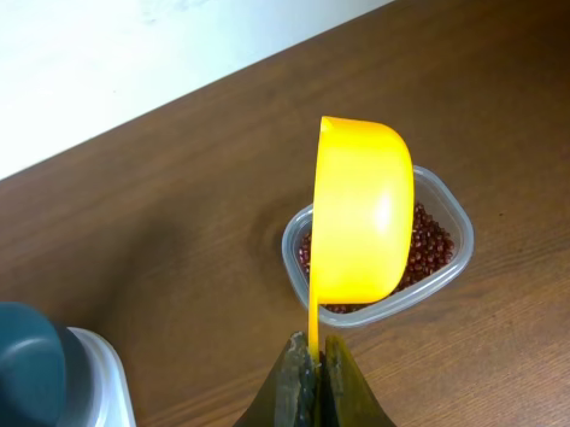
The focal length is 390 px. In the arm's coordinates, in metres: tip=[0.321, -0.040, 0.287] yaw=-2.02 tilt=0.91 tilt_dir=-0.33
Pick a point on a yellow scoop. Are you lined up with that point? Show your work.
Yellow scoop: pixel (363, 189)
Where the gripper would land if lowered vertically: (372, 393)
Error right in the image ≈ 0.012 m, after correcting for the viewing angle (in raw pixels, the point is left of the landing spot)
Error up in the image ≈ 0.037 m
Image right, in the arm's axes = (cos(yaw), sin(yaw)) = (cos(-2.02), sin(-2.02)) = (-0.434, -0.901)
Image up, in the arm's axes = (-sin(yaw), cos(yaw)) = (0.901, -0.434)
Move = error right × image right + error up × image up = 0.012 × (-0.434, -0.901) + 0.037 × (0.901, -0.434) = (0.028, -0.027) m
Goal = tip + move = (0.321, -0.040) + (0.028, -0.027) = (0.349, -0.067) m
Distance to move = √(0.028² + (-0.027)²) = 0.039 m
Lined up (within 0.02 m)? 0.039 ≥ 0.02, so no
